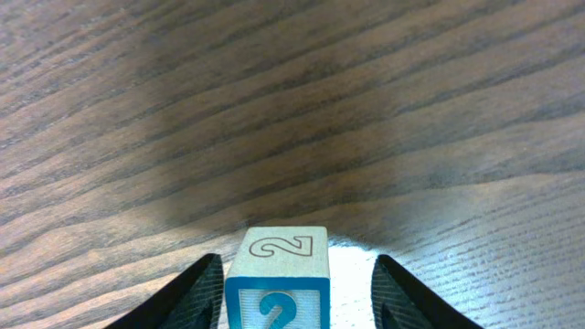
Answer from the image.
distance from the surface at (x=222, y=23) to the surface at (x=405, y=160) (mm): 75
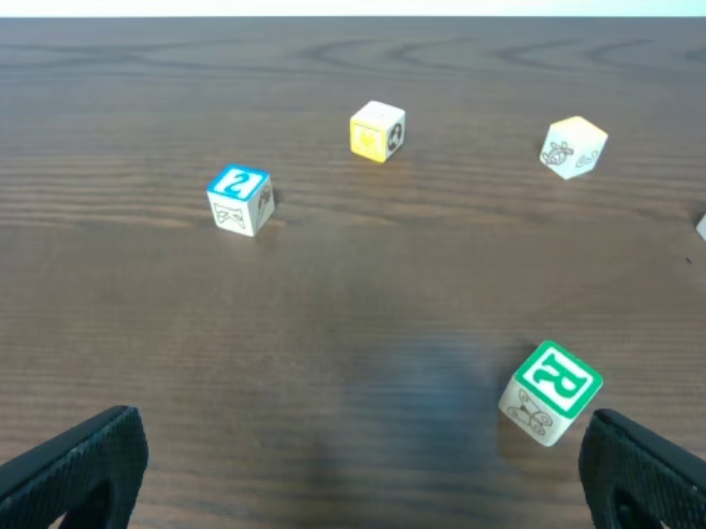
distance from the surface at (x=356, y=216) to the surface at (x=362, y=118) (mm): 78
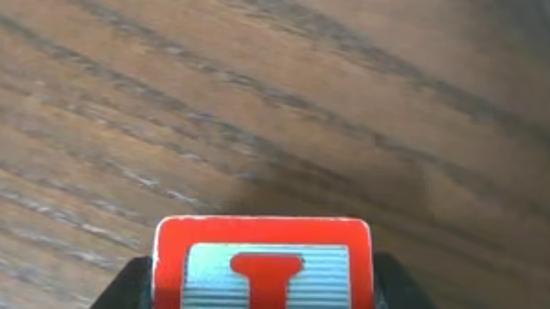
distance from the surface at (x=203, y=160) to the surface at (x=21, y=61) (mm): 45
